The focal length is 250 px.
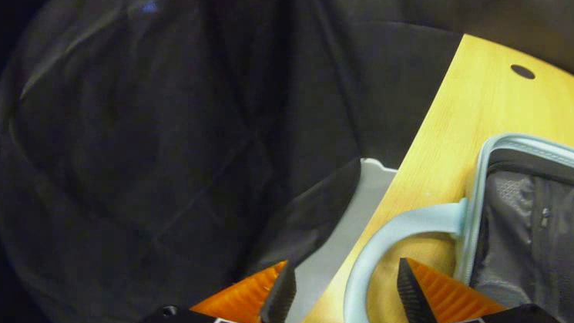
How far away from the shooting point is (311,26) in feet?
1.722

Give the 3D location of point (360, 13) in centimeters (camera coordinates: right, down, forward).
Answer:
(15.2, -41.6, 48.5)

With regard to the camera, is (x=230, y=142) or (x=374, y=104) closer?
(x=230, y=142)

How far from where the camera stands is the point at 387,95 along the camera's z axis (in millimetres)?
622

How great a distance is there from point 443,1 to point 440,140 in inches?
16.39

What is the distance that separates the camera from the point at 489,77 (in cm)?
25.4

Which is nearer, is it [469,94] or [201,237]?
[469,94]

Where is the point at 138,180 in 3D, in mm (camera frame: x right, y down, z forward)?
(-275, 35, 389)

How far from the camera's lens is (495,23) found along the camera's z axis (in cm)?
29.4

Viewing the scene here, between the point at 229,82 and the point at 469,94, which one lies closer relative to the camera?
the point at 469,94

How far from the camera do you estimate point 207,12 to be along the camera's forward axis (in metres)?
0.344

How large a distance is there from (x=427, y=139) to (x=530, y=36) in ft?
1.454

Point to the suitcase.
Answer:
(552, 150)

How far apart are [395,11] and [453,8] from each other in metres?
0.142

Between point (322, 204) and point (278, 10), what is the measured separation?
58.0cm

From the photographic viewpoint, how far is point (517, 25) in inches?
10.16

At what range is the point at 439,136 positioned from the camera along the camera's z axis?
216 mm

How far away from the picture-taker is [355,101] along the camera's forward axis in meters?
0.689
